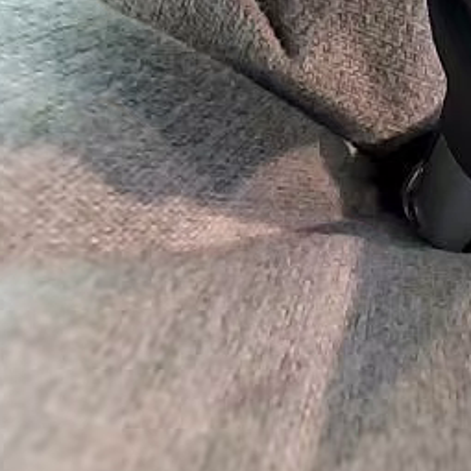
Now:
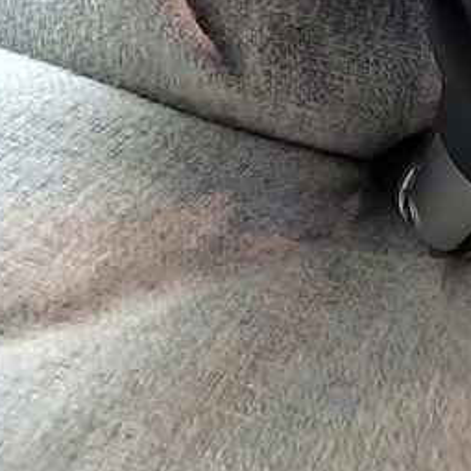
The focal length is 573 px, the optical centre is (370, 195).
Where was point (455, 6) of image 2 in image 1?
on the gripper
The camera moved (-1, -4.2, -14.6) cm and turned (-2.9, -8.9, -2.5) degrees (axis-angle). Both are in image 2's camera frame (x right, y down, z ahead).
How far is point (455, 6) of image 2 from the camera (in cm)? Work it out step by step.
Same point in image 1: it moves with the camera, so can't triangulate
Estimated depth ≈ 7.2 cm
